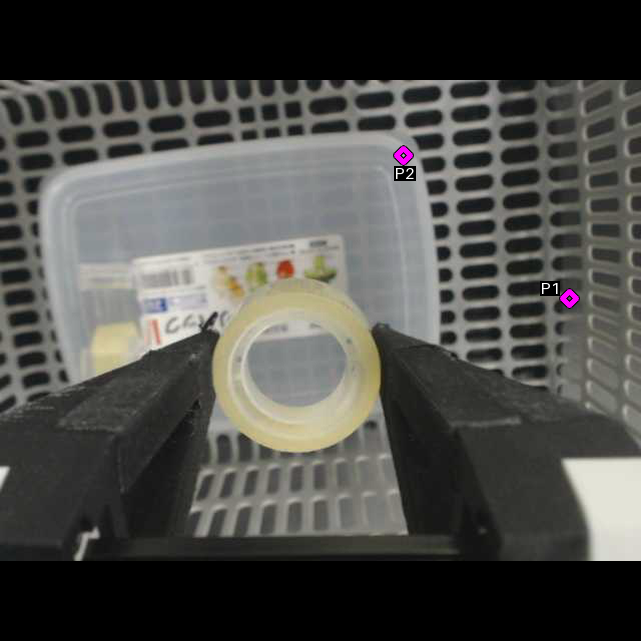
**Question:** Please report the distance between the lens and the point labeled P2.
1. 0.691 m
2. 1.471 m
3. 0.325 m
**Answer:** 3. 0.325 m

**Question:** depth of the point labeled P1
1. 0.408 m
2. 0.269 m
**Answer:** 1. 0.408 m

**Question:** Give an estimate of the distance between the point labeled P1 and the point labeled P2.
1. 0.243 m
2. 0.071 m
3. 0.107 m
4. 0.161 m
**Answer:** 4. 0.161 m

